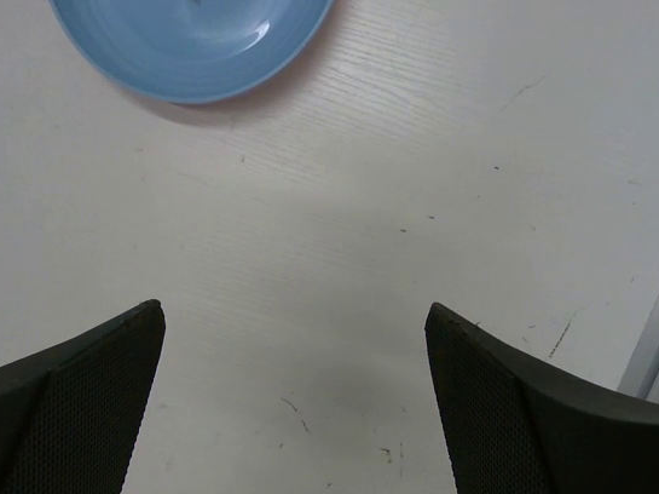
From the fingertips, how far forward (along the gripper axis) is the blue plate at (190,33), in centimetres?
I'd say 24.1 centimetres.
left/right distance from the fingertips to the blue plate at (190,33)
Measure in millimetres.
I'd say 80 millimetres to the left.
